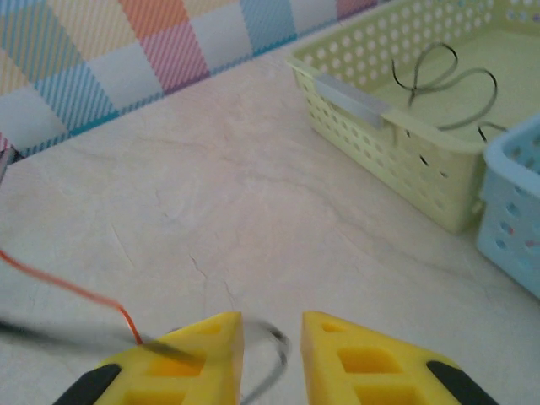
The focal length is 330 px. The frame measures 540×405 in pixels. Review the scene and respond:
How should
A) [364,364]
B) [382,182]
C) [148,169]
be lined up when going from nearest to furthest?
1. [364,364]
2. [382,182]
3. [148,169]

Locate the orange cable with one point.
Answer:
(74, 288)

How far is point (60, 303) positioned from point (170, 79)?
417mm

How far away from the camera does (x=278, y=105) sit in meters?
0.415

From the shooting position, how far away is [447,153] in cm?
18.3

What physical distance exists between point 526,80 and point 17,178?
2.036ft

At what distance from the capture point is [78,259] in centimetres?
31.1

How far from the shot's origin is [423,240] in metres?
0.233

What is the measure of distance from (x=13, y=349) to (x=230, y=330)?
0.275 m

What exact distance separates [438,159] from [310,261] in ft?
0.360

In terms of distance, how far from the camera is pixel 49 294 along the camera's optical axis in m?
0.288

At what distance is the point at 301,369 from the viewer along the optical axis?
195 millimetres

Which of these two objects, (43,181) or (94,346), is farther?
(43,181)

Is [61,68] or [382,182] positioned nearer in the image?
[382,182]

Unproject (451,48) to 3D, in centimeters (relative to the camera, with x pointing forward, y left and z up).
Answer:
(38.5, -21.8, 18.2)

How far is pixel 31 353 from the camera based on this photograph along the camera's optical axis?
0.250m

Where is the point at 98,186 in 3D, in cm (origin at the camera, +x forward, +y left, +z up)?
(39.0, 19.8, 2.1)

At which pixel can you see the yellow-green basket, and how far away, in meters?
(380, 144), 0.245 meters

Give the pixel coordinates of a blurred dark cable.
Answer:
[279,347]

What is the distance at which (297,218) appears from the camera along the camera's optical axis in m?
0.277
